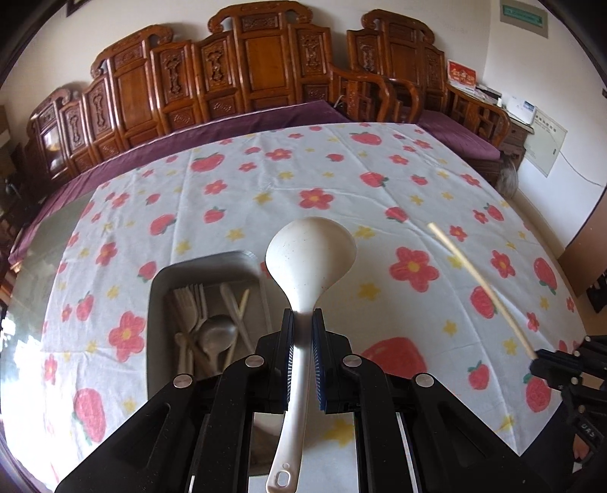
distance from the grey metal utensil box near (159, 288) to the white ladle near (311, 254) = 0.191m
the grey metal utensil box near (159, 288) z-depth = 0.218m
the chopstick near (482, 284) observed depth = 0.260m
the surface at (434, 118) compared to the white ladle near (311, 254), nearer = The white ladle near (311, 254)
